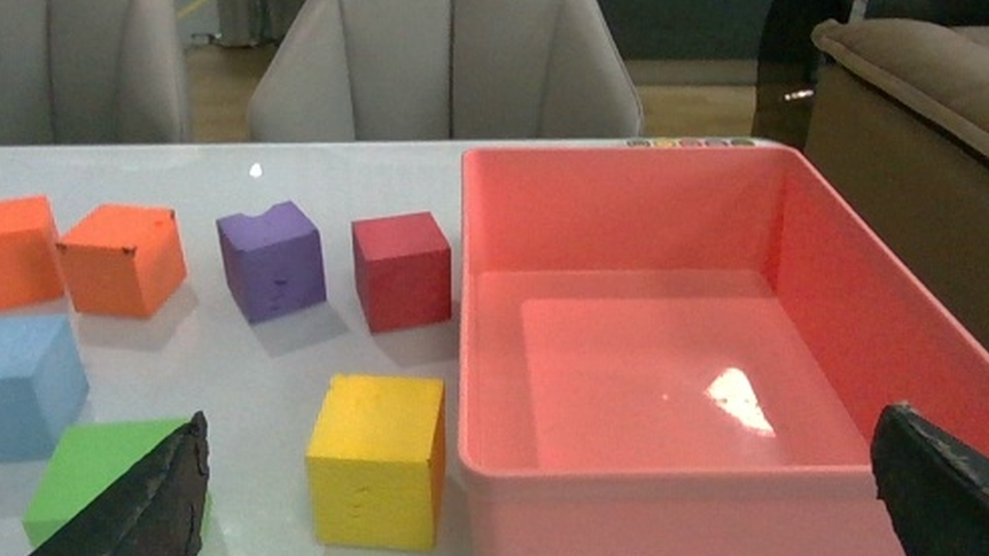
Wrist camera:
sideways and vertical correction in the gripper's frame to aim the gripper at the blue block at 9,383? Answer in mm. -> 246mm to the left; 210mm down.
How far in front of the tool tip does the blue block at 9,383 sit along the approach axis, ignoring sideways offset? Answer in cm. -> ~26.5cm.
